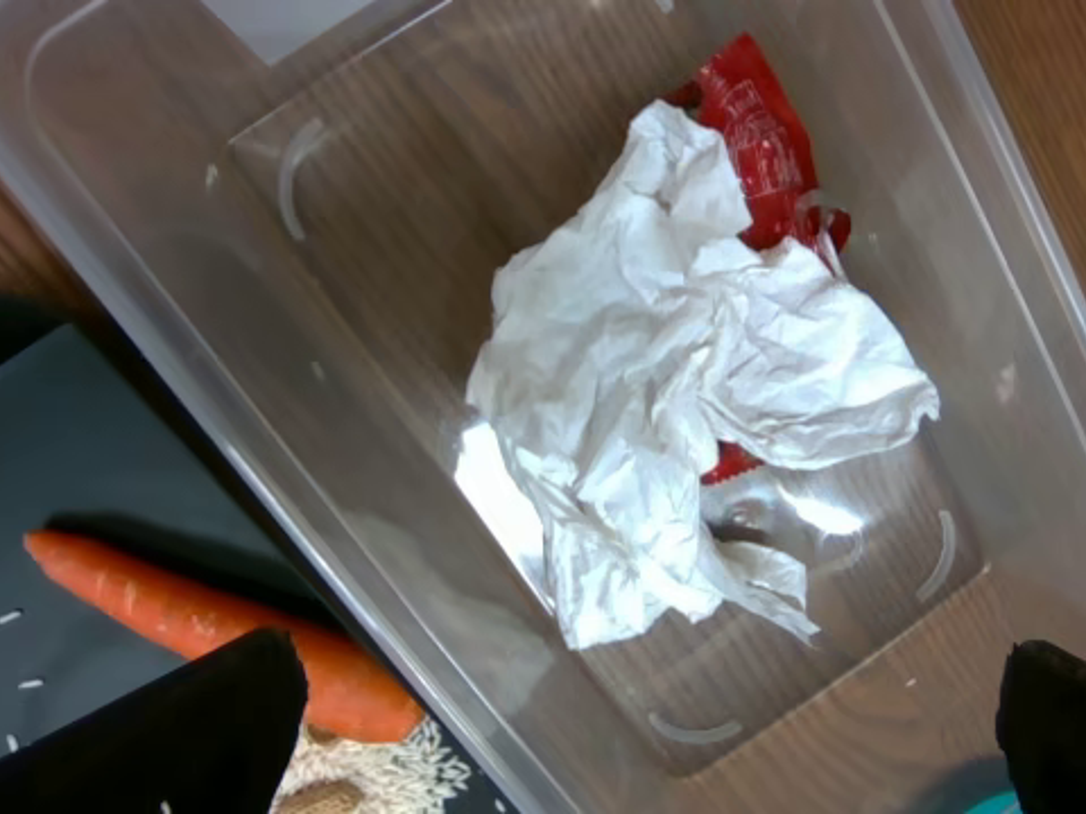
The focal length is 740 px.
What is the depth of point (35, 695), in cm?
24.2
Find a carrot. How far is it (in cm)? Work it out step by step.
Location: (170, 609)
Edges: (41, 531), (414, 725)
Apparent size = sqrt((414 - 41)^2 + (725 - 531)^2) = 420 px
Physical size: about 13.2 cm
Depth = focal length * physical size / apparent size = 740 * 13.2 / 420 = 23.3 cm
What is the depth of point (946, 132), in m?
0.195
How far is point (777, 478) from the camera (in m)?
0.282
